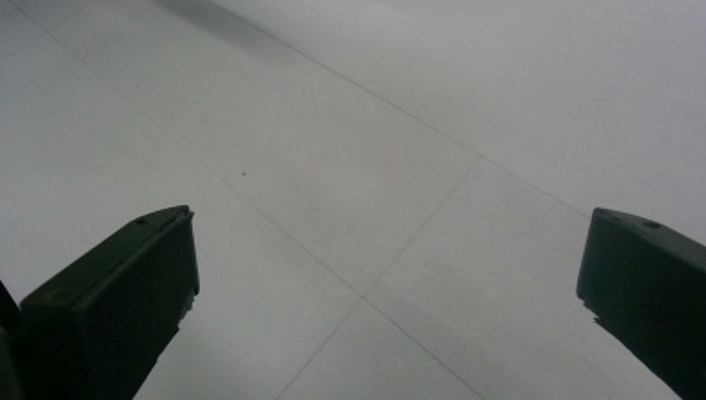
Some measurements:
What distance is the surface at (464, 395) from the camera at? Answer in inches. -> 5.9 inches
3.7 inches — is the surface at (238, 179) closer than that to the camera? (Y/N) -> N
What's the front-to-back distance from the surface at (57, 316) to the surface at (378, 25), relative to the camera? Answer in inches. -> 7.7 inches
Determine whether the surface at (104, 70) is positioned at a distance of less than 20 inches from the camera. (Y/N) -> Y
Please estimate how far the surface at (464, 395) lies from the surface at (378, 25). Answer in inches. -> 8.4 inches
